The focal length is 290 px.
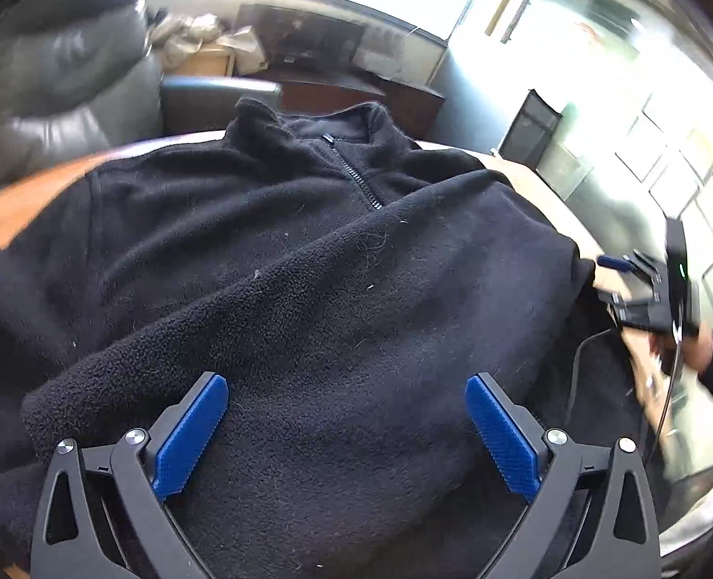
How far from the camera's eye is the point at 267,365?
125mm

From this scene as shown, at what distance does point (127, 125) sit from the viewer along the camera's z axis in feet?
1.607

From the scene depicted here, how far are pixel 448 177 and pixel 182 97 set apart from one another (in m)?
0.807

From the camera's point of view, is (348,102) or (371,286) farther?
(348,102)

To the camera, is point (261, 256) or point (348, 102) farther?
point (348, 102)

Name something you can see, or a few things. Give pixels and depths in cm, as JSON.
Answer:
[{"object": "short metal zipper", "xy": [356, 178], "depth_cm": 23.0}]

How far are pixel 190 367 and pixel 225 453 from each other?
4.0 centimetres

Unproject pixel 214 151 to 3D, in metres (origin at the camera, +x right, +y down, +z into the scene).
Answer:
(-0.110, -0.108, 0.192)

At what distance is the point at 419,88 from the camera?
54.05 inches

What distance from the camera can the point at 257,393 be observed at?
0.118 m

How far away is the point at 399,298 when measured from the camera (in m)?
0.163

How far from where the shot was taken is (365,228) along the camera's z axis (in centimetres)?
17.5

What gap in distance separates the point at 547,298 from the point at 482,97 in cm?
197.3

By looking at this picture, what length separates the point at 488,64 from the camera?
1373mm

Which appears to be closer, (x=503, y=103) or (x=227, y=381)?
(x=227, y=381)

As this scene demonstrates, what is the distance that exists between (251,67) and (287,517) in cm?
124.7

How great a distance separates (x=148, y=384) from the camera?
95 millimetres

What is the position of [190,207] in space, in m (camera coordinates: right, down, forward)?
(-0.103, -0.051, 0.157)
